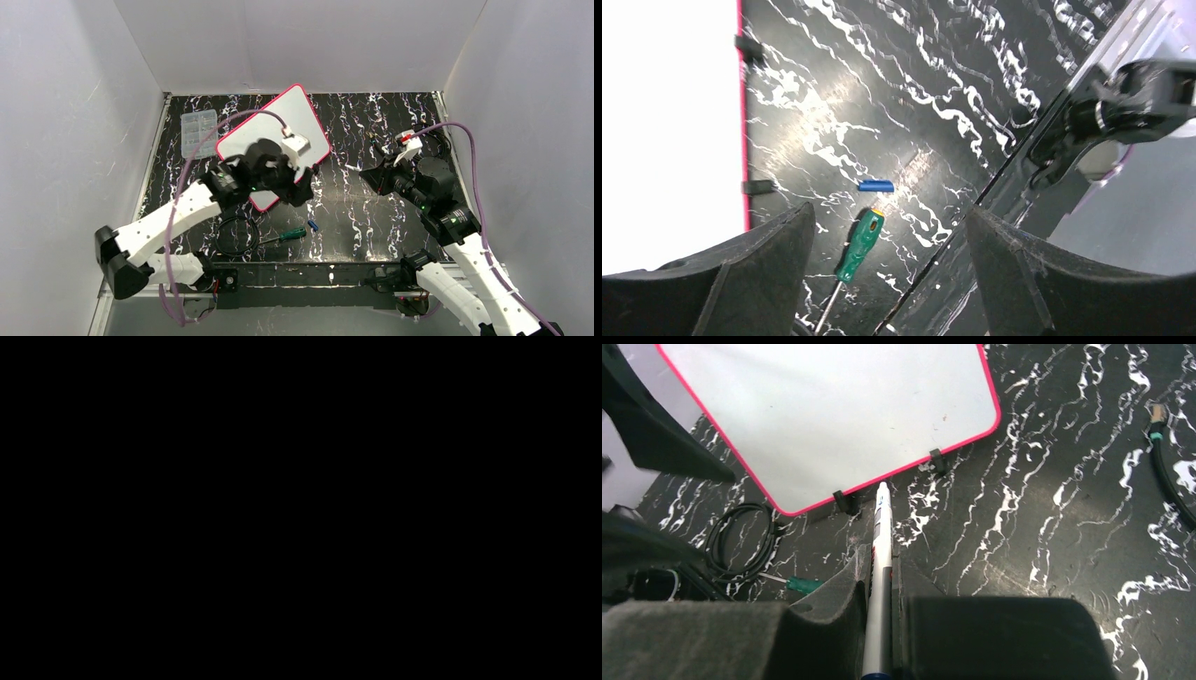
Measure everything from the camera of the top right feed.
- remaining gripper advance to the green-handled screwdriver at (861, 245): 7.1 cm.
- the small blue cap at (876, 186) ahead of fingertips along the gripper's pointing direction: 13.7 cm.
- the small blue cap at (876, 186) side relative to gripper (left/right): Left.
